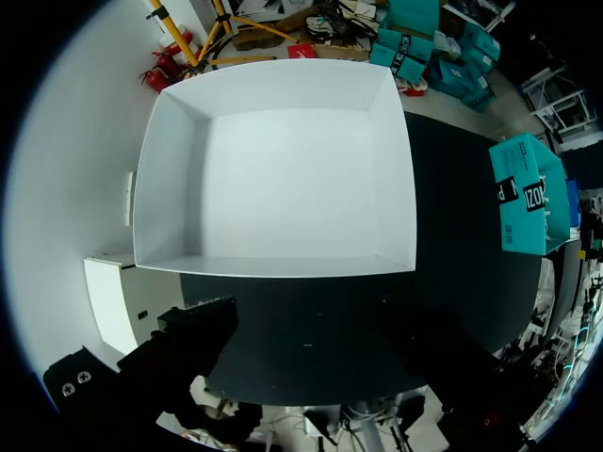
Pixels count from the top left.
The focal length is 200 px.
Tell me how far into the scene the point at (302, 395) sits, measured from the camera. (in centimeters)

35.0

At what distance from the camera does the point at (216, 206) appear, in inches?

13.5

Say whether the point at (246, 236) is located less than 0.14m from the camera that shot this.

no

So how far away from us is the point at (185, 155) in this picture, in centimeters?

32.1

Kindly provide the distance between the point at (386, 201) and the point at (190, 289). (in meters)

0.404

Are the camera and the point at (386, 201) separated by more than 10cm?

yes

